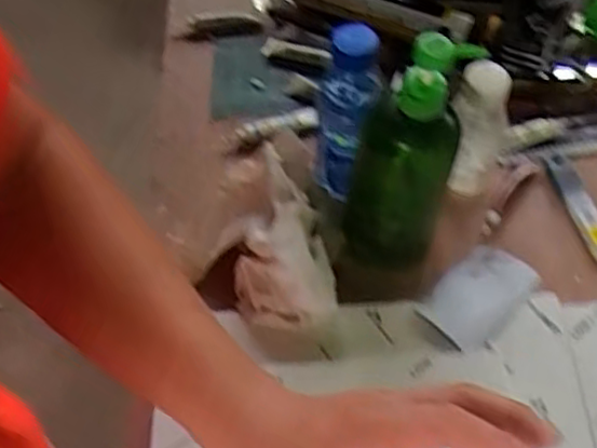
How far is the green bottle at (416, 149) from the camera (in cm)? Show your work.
Opposite edges: (441, 33), (370, 265)
Physical span: about 20.9 cm
Span in pixels = sqrt((441 - 370)^2 + (265 - 33)^2) = 243 px
Focal length: about 750 px
Depth = focal length * physical span / span in pixels = 750 * 20.9 / 243 = 64.5 cm
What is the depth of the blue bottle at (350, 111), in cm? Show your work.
Opposite edges: (365, 24), (326, 191)
Physical span: about 16.2 cm
Span in pixels = sqrt((365 - 326)^2 + (191 - 24)^2) = 171 px
Depth = focal length * physical span / span in pixels = 750 * 16.2 / 171 = 71.1 cm
